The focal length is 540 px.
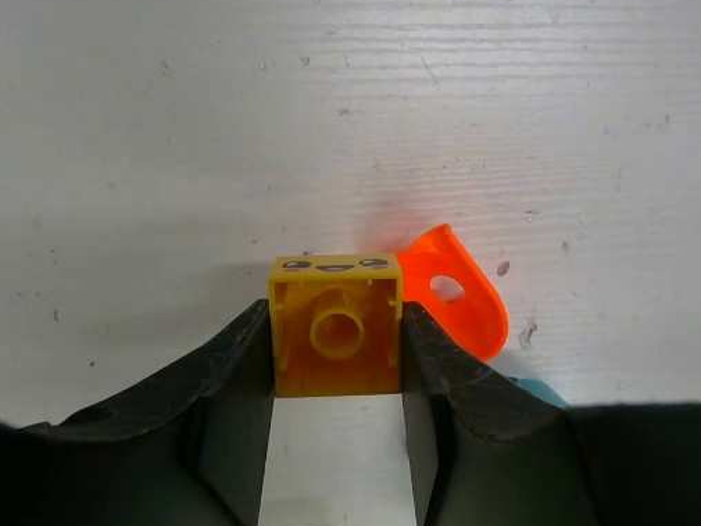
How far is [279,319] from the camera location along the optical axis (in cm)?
13.3

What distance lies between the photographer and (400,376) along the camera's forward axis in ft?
0.444

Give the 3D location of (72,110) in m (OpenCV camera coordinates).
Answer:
(-0.086, -0.047, 0.168)

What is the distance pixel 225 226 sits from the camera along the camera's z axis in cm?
18.0

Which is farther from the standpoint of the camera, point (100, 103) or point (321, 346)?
point (100, 103)

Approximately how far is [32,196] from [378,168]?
0.111 meters

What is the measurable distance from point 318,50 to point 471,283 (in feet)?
0.293

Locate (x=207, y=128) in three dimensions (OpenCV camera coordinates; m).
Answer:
(-0.046, -0.043, 0.174)

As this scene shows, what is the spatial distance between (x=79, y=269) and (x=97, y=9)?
0.081 meters

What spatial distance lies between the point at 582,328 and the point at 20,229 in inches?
7.80

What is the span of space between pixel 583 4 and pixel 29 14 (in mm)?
177

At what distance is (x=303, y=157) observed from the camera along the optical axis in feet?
0.587

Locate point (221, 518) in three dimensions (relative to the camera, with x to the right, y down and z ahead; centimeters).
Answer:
(-2.1, 4.1, 8.7)

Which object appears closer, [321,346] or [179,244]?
[321,346]

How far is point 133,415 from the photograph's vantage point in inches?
2.93

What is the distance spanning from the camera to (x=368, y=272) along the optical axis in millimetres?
131

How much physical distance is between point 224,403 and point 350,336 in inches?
2.05

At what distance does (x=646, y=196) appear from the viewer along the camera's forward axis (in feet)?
0.644

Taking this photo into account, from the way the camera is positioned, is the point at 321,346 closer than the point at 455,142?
Yes

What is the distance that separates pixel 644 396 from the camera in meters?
0.212

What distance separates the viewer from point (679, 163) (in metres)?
0.195
